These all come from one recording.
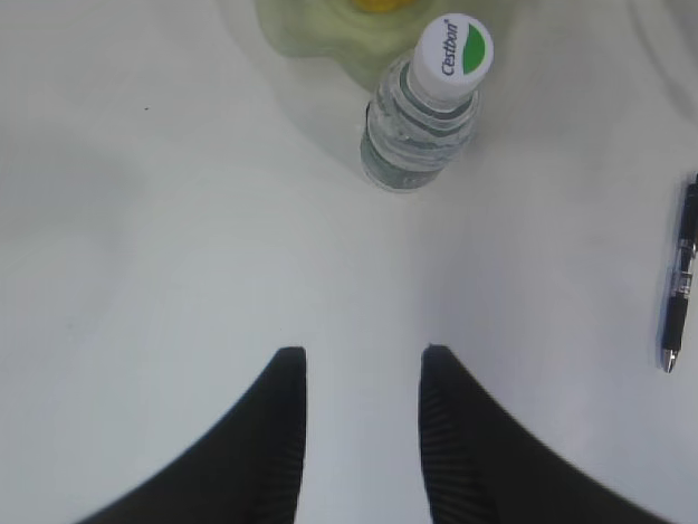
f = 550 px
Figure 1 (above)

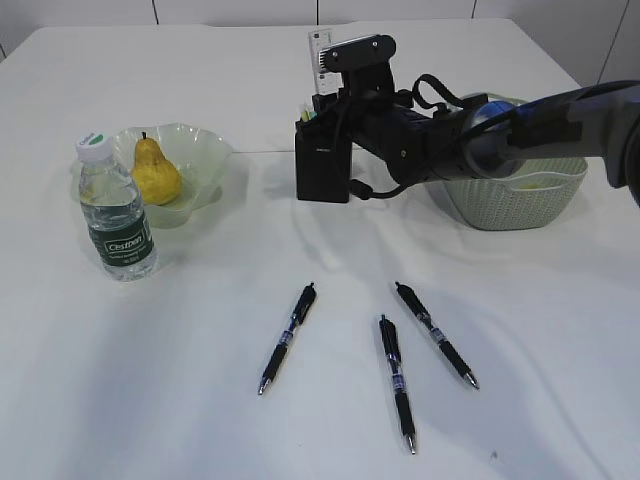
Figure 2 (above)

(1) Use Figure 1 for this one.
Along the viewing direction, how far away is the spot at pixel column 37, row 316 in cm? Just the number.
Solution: 39.0
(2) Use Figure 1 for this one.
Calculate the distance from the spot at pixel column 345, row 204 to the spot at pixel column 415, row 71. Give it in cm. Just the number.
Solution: 16.8
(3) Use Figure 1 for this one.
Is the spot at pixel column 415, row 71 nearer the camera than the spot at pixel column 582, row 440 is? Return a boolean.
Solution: true
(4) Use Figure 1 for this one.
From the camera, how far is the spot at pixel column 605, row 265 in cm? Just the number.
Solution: 40.2
